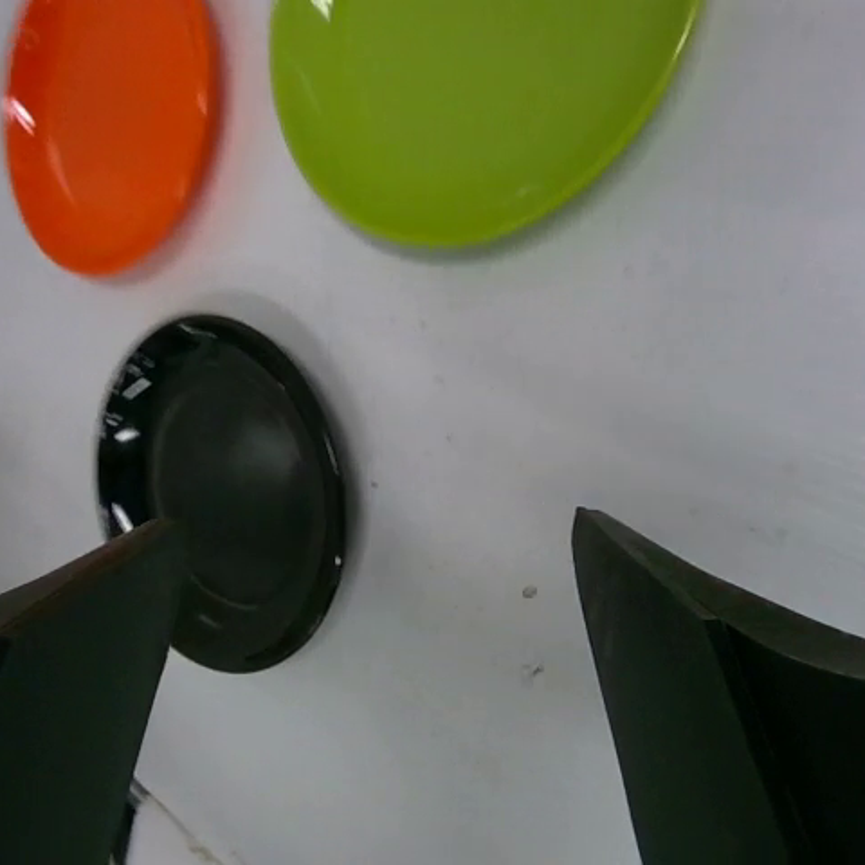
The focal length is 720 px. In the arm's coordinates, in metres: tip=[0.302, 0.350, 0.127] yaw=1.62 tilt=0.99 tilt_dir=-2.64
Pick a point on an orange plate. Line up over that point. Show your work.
Orange plate: pixel (114, 80)
Spot straight below the gripper: (552, 489)
Error right in the image ≈ -0.197 m
Error up in the image ≈ 0.178 m
Image right, in the arm's axes = (cos(yaw), sin(yaw)) = (cos(1.62), sin(1.62)) = (-0.049, 0.999)
Image up, in the arm's axes = (-sin(yaw), cos(yaw)) = (-0.999, -0.049)
Move = error right × image right + error up × image up = -0.197 × (-0.049, 0.999) + 0.178 × (-0.999, -0.049) = (-0.168, -0.206) m
Target = tip + move = (0.302, 0.350) + (-0.168, -0.206) = (0.134, 0.144) m
Length of the move = √((-0.168)² + (-0.206)²) = 0.266 m
Lined up before the move (within 0.02 m)? 0.266 ≥ 0.02, so no
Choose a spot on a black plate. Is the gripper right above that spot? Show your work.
Black plate: pixel (217, 442)
Spot straight below the gripper: (552, 489)
Error right in the image ≈ -0.144 m
Error up in the image ≈ 0.015 m
Image right, in the arm's axes = (cos(yaw), sin(yaw)) = (cos(1.62), sin(1.62)) = (-0.049, 0.999)
Image up, in the arm's axes = (-sin(yaw), cos(yaw)) = (-0.999, -0.049)
Move = error right × image right + error up × image up = -0.144 × (-0.049, 0.999) + 0.015 × (-0.999, -0.049) = (-0.008, -0.145) m
Target = tip + move = (0.302, 0.350) + (-0.008, -0.145) = (0.294, 0.205) m
Length of the move = √((-0.008)² + (-0.145)²) = 0.145 m
Lined up (within 0.02 m)? 0.145 ≥ 0.02, so no
